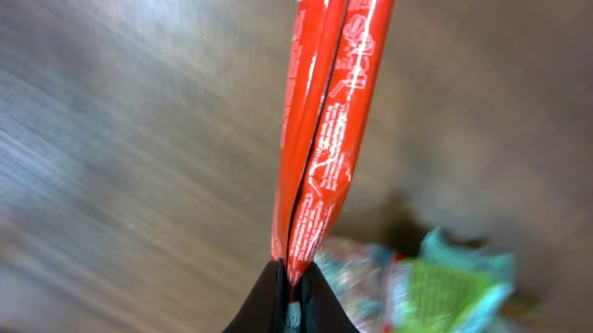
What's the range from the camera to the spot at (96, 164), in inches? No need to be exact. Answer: Close to 11 in.
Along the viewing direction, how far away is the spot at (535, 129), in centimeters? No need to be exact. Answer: 26 cm, roughly.
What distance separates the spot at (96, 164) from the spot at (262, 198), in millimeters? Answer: Around 156 mm.
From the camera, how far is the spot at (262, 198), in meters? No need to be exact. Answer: Roughly 0.28 m from the viewpoint.
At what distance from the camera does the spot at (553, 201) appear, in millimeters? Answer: It's roughly 268 mm from the lens.
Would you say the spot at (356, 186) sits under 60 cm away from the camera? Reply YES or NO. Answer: YES.
